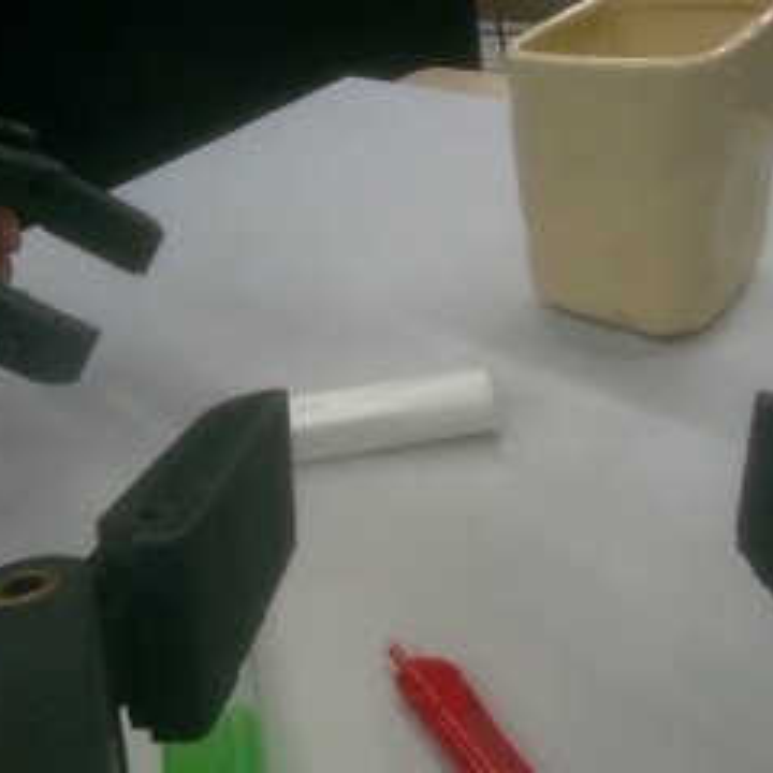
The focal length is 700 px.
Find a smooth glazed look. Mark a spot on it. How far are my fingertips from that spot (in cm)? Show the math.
Where the fingertips would meet: pixel (508, 427), depth ≈ 11.2 cm
Smooth glazed look: pixel (645, 78), depth ≈ 21.6 cm
Forward = object depth − fingertip depth = 21.6 − 11.2 = 10.4 cm
Right of the fingertips ≈ 5.1 cm
Down from the fingertips ≈ -10.2 cm
Total distance = √(forward² + right² + down²) = √(10.4² + 5.1² + (-10.2)²) = 15.4 cm
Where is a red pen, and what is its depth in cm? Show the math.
Pixel: (433, 684)
Edges: (432, 731), (478, 696)
Apparent span = √((478 − 432)² + (731 − 696)²) = 58 px
True span ≈ 1.4 cm
Distance = focal length × true span / apparent span = 700 × 1.4 / 58 = 16.9 cm
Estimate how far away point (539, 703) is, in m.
0.184
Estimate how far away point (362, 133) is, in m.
0.519
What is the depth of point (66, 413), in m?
0.316
